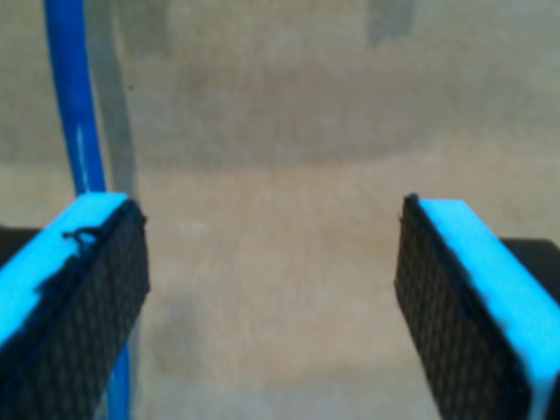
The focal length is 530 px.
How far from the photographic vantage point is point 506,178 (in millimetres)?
193

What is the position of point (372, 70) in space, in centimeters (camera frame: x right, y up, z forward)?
(3.0, 4.8, 18.7)

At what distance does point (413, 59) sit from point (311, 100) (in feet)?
0.124

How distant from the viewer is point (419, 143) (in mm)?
193

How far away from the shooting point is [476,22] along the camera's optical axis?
185mm

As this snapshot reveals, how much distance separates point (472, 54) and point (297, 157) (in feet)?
0.232

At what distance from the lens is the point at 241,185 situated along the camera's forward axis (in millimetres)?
194

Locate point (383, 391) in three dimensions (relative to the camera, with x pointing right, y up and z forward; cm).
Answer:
(3.3, -6.3, 18.3)

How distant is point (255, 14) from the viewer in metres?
0.175

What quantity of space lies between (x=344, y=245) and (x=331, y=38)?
0.071 m

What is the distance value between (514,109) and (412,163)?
41mm

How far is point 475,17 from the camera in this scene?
0.185 metres

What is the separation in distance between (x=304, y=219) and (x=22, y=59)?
109 millimetres

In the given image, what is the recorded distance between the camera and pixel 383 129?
19.2 cm

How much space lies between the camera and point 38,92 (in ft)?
0.600

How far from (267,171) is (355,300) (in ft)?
0.183

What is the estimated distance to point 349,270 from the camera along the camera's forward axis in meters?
0.186

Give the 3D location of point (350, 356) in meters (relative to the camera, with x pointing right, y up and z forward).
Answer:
(0.022, -0.051, 0.183)
